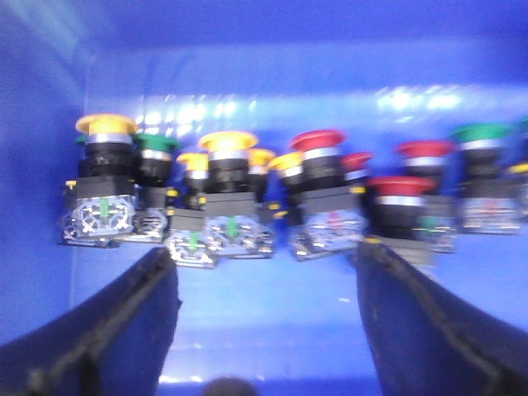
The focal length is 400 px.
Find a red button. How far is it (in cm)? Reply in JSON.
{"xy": [325, 138], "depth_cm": 25.9}
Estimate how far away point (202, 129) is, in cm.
32.0
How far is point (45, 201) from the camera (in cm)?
26.8
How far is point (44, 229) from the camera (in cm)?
26.6
